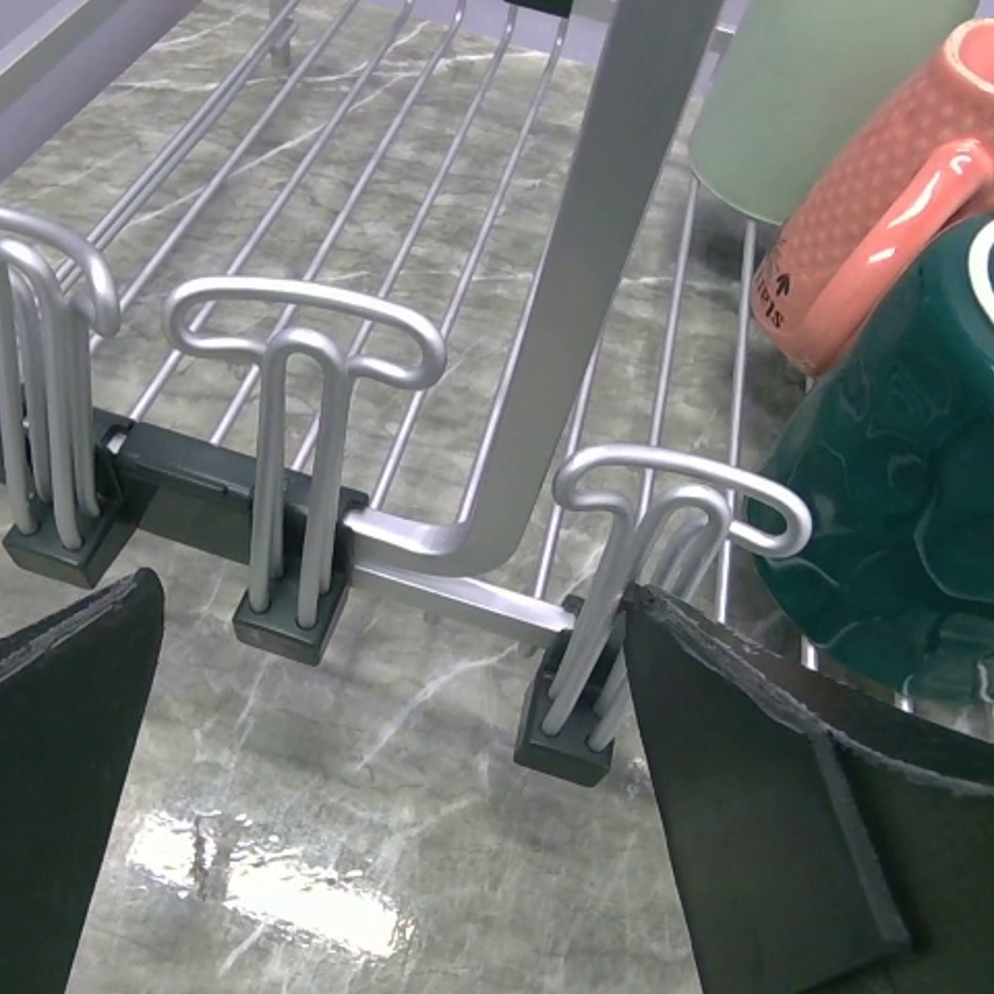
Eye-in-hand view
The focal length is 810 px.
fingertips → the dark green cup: 115 mm
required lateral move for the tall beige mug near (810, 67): right
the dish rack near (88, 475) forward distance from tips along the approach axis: 31 mm
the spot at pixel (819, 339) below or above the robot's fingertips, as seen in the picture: above
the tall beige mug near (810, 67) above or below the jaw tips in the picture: above
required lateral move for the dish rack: left
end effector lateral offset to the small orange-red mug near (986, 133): right by 144 mm
